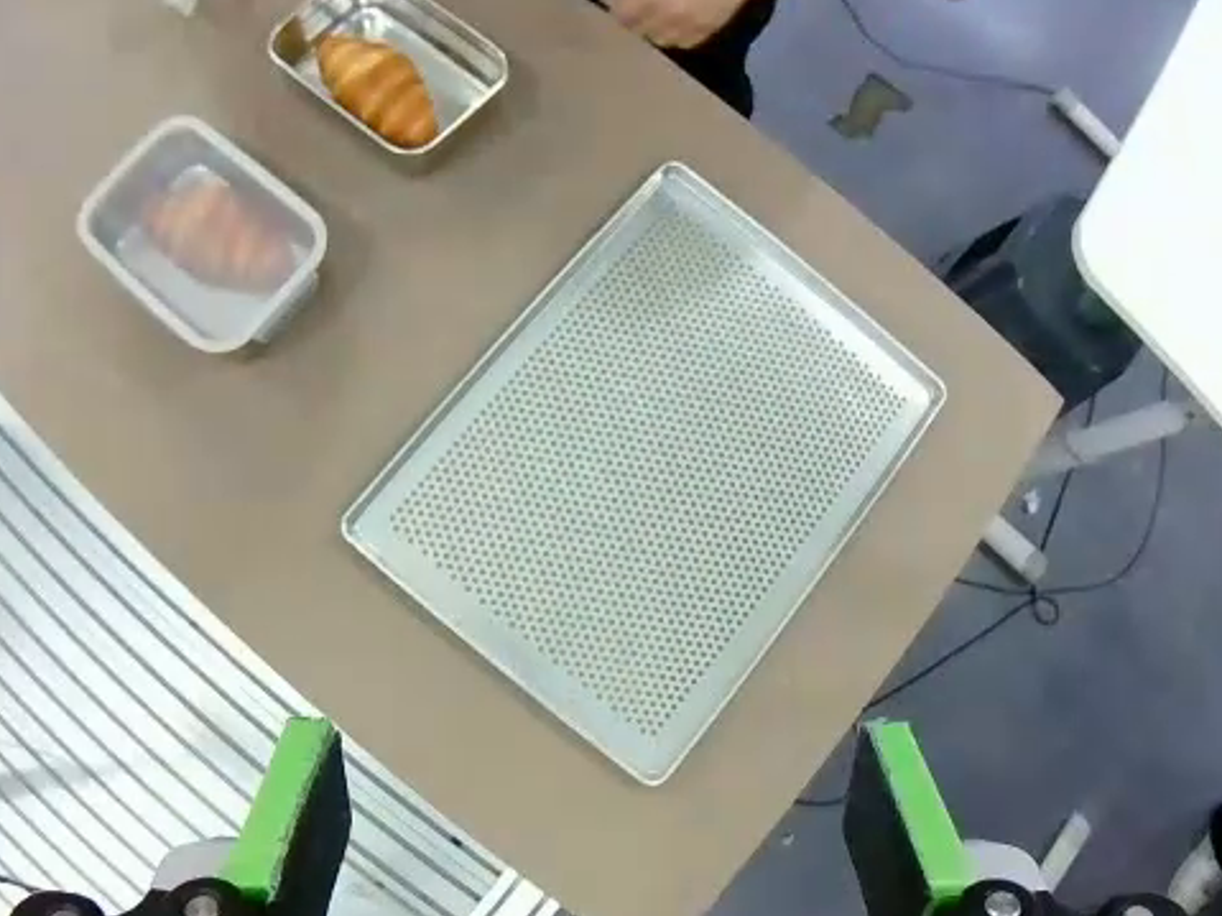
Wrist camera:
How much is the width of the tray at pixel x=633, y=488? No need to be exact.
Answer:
41 cm
